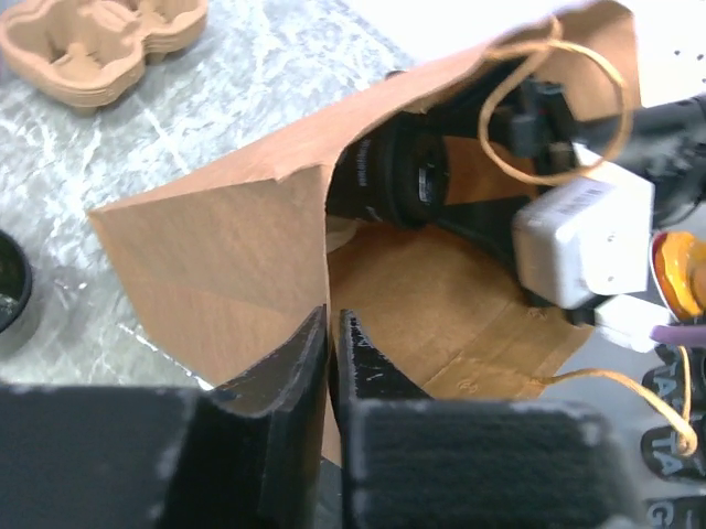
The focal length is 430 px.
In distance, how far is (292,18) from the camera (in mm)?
629

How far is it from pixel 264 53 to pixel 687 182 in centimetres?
52.4

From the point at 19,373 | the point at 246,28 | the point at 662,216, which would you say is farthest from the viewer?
the point at 246,28

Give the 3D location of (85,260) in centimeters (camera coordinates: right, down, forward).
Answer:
(-24.1, -0.6, 38.8)

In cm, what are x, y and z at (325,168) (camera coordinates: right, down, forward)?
(-0.7, -2.8, 12.1)

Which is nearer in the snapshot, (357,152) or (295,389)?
(295,389)

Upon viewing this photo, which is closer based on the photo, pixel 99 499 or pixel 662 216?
pixel 99 499

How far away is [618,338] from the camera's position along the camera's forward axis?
175mm

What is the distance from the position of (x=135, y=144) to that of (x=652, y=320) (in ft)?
1.547

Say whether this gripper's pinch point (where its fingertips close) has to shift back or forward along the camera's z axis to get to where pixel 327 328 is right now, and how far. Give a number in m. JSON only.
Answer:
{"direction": "back", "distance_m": 0.024}

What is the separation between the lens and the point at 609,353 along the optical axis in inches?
24.53

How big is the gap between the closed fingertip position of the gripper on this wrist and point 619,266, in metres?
0.116

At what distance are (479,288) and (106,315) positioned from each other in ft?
1.037

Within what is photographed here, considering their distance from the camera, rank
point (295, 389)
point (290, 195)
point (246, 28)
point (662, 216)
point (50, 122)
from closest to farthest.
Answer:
point (295, 389) → point (290, 195) → point (662, 216) → point (50, 122) → point (246, 28)

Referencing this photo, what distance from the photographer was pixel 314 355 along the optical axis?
10.2 centimetres

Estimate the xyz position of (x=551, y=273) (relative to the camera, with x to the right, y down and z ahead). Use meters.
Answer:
(0.082, 0.003, 0.176)

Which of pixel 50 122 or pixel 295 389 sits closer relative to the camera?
pixel 295 389

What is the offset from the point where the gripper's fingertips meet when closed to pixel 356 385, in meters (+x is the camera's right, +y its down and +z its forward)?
(0.007, 0.005, -0.067)

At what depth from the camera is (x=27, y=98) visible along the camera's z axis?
0.424m

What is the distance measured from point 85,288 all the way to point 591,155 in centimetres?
39.8

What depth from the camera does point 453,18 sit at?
2.214 feet

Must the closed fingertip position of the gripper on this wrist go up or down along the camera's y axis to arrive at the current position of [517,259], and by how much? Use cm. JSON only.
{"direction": "up", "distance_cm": 2.1}

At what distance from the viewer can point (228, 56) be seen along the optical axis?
55.0cm

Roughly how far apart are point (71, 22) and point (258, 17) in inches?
10.02

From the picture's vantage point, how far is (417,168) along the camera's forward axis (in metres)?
0.298

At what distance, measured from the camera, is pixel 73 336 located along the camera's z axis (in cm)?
36.1

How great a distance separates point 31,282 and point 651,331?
1.108 ft
